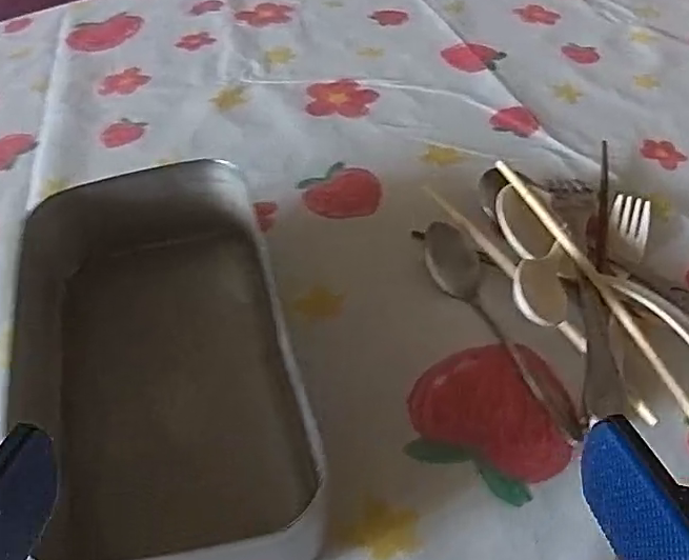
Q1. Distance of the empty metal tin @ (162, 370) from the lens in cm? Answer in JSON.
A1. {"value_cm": 30.9}

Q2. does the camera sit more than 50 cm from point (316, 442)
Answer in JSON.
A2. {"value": false}

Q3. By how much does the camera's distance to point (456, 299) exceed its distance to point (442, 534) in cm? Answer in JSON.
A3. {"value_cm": 8.6}

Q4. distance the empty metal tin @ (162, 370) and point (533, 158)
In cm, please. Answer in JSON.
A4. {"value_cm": 27.0}

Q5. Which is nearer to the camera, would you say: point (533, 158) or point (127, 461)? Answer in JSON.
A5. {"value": "point (127, 461)"}

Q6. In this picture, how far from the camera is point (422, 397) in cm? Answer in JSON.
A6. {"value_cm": 29.7}

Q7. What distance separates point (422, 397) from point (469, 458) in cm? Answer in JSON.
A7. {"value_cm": 3.8}

